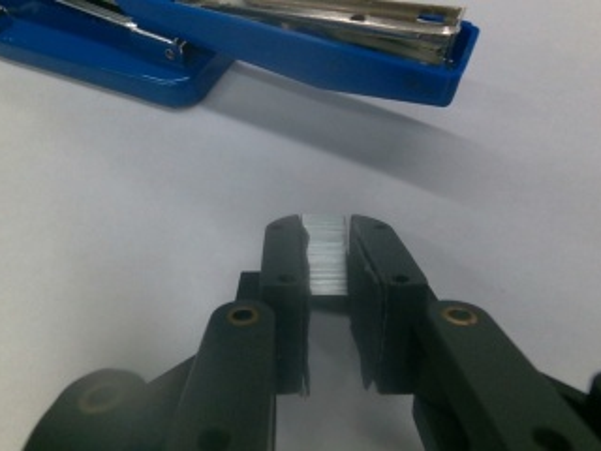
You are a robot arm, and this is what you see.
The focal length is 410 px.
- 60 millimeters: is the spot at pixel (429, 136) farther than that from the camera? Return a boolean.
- true
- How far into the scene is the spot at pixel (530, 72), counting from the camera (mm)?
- I'd estimate 158 millimeters.
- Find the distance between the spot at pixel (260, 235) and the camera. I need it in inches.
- It's about 4.8 inches away.
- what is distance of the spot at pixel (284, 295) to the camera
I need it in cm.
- It's 7.3 centimeters away.
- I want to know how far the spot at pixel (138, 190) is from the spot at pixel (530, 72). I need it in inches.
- Roughly 6.0 inches.
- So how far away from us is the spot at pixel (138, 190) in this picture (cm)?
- 12.9 centimeters from the camera.
